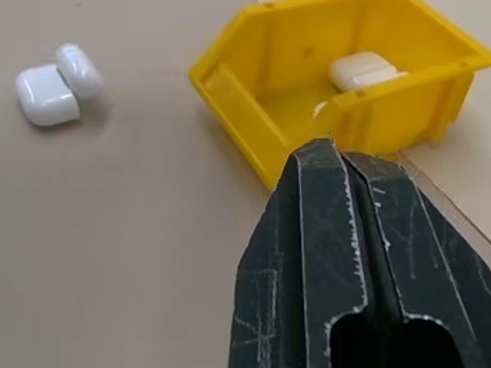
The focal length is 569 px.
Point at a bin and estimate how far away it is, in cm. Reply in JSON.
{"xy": [343, 77], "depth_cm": 42.1}
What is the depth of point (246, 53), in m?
0.376
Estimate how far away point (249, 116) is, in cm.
34.3
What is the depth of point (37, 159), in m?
0.345
